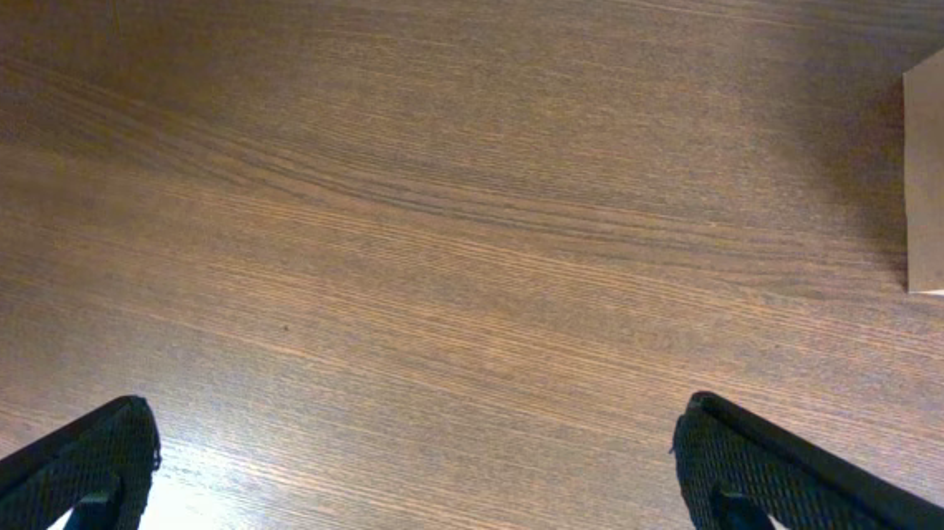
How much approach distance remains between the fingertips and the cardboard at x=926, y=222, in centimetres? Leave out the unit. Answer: 19.6
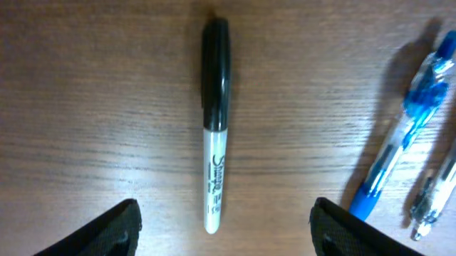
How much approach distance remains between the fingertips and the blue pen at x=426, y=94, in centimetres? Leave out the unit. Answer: 3.0
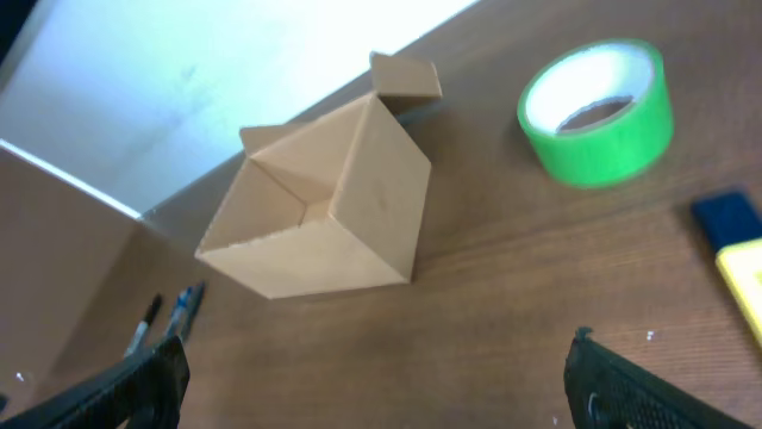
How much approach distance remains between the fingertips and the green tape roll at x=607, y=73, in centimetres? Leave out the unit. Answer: 22.6
